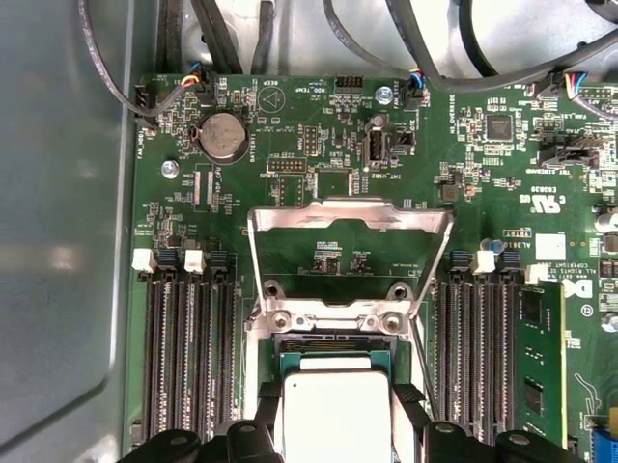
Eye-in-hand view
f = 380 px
> Depth of the point at 401,405 from the viewer (cm)? Round it. Digits only.
13
> Looking at this photo, is the point at 602,115 or the point at 150,441 farther from where the picture was taken?
point at 602,115
> Please tell me the depth of the point at 564,263 as seen from the camera. In cm, please. Round it. Digits only.
17
> Now find how far the point at 522,135 is from the point at 150,441. In cm, please. Round it. Digits only.
18
> Estimate the camera's range to the point at 259,160. In cm, please. Round it. Digits only.
17
